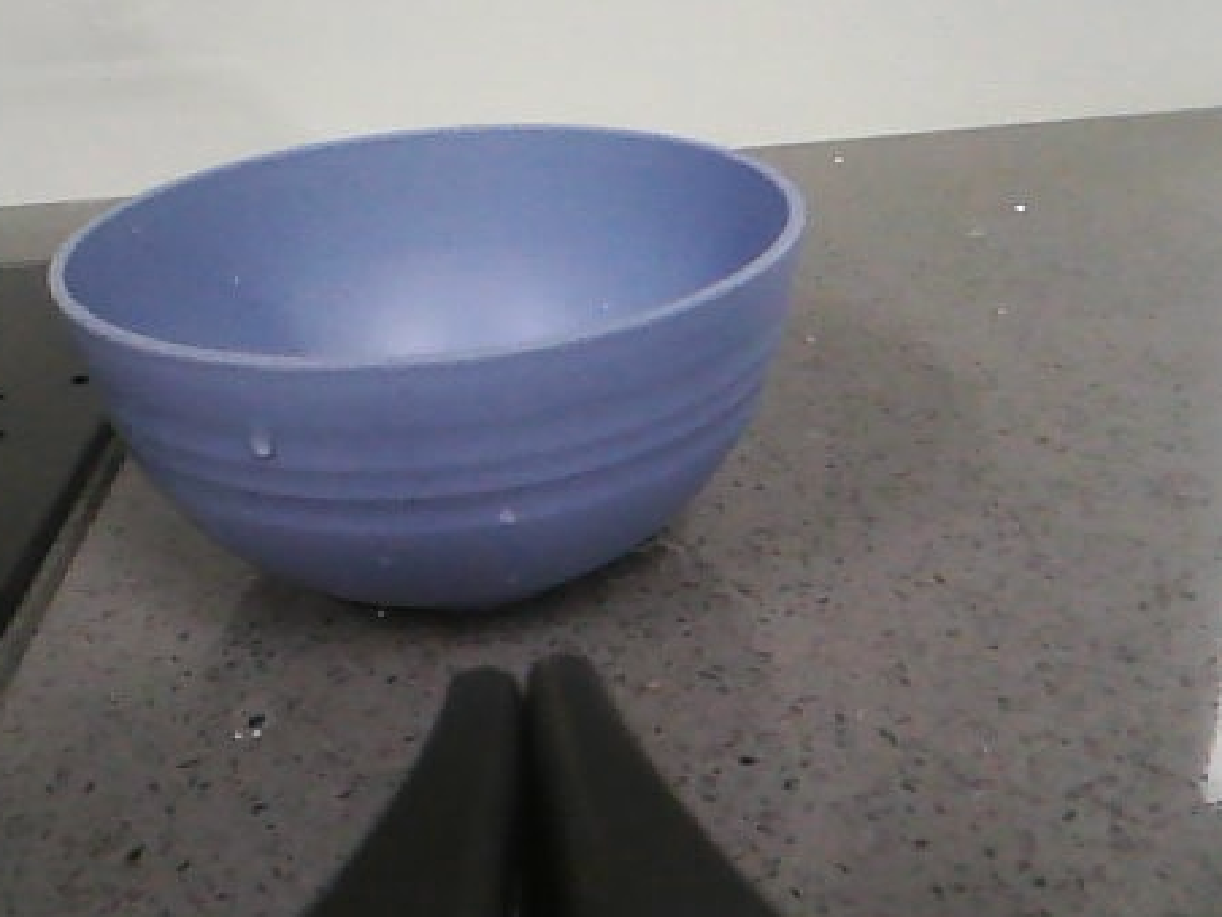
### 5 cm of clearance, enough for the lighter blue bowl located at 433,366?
nope

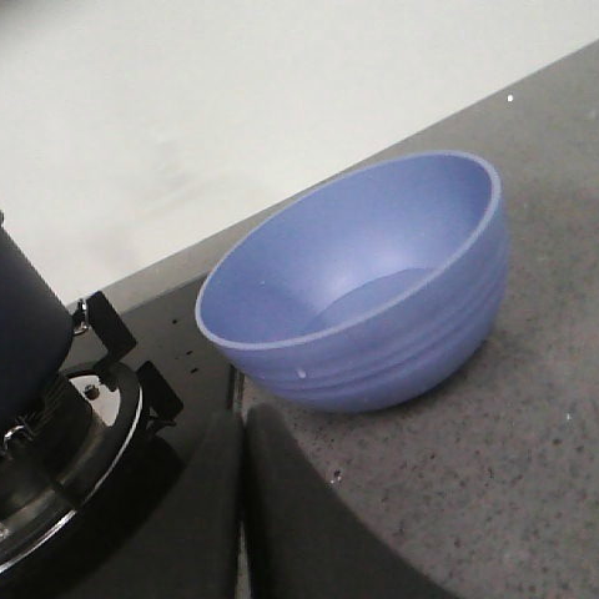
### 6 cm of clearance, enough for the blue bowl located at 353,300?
nope

